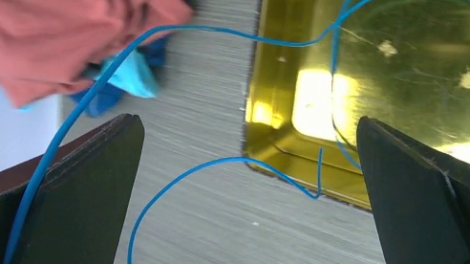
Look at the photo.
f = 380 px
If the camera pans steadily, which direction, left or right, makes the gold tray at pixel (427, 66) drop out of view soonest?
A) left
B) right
A

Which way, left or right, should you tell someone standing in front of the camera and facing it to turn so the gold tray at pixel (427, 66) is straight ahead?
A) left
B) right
A

